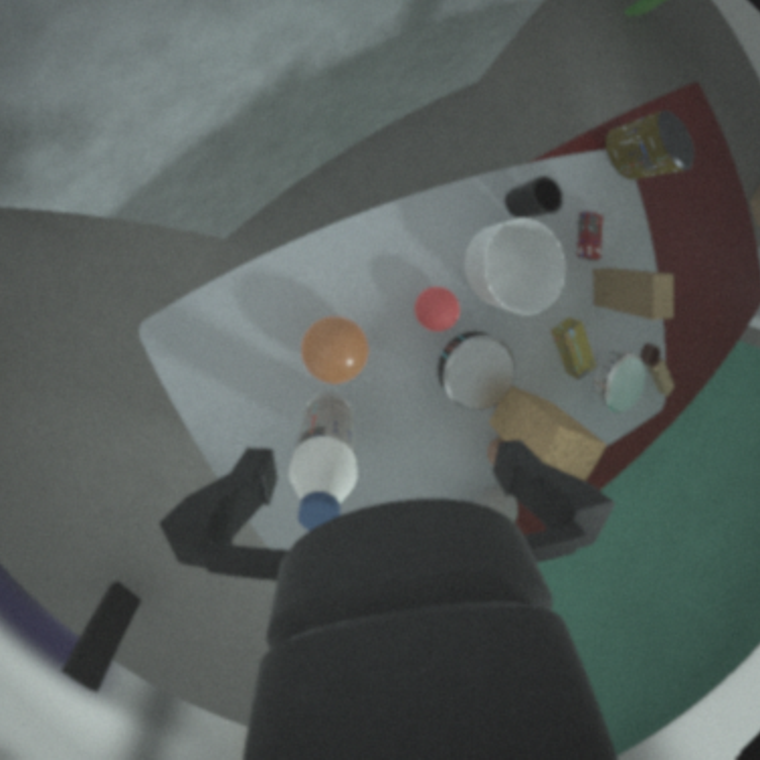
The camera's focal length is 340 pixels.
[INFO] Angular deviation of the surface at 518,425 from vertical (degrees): 0
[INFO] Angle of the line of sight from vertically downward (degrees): 20
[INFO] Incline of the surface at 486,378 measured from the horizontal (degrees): 0
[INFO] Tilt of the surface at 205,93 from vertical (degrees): 0
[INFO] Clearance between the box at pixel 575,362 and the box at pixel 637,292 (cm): 5
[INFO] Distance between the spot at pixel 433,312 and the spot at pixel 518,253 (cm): 14
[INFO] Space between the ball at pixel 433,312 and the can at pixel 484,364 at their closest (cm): 2
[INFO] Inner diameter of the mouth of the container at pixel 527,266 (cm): 9
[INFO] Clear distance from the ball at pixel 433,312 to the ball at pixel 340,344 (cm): 6
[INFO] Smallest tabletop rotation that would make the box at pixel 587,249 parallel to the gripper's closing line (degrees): 85
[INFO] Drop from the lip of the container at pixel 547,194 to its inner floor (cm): 6
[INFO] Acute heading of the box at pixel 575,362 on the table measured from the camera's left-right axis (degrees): 58
